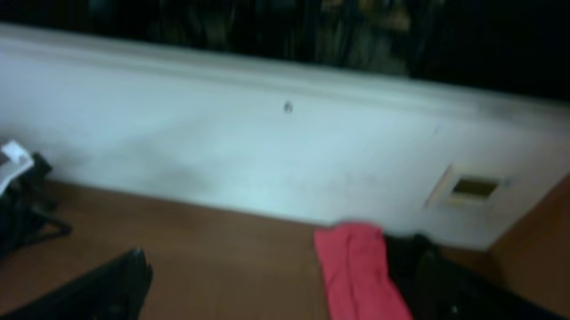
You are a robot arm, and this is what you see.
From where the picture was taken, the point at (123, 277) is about 0.079m away.
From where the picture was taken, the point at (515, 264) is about 0.664m away.
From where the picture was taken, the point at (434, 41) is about 0.506m away.
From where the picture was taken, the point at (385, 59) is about 0.535m away.
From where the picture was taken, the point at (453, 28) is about 0.489m away.
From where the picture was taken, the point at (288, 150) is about 0.605m away.
